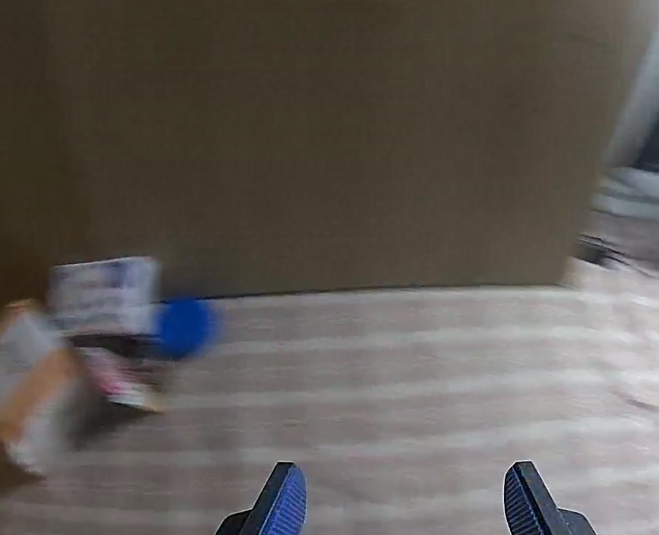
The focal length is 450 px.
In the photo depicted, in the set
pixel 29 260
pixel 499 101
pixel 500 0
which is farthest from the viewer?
pixel 29 260

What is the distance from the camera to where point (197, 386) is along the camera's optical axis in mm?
330

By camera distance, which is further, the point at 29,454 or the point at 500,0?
the point at 29,454

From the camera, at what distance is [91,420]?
0.31 m

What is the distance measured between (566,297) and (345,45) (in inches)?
11.57

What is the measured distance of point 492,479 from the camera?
27.2cm

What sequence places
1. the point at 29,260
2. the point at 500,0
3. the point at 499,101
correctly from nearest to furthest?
the point at 500,0
the point at 499,101
the point at 29,260

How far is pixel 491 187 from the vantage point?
295 millimetres

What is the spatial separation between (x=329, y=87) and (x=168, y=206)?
0.426 feet

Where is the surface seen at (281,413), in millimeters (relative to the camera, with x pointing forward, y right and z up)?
(313, -36, -103)

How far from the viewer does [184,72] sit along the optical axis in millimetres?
242

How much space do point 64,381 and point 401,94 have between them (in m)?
0.29

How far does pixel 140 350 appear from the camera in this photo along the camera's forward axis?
1.089 ft

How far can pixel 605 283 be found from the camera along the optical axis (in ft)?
1.27

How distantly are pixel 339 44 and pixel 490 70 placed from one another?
0.09 meters

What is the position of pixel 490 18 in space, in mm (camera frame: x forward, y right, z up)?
(225, 84, 150)

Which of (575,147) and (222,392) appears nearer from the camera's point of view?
(575,147)

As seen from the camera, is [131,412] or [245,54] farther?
[131,412]

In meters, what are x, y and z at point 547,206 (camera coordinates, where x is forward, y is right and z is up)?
(0.305, 0.157, 0.050)

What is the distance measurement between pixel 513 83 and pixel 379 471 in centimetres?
26.9

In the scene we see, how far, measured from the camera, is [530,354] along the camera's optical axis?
0.34 meters

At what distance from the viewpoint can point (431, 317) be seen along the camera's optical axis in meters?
0.36

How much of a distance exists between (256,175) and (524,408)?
0.26m
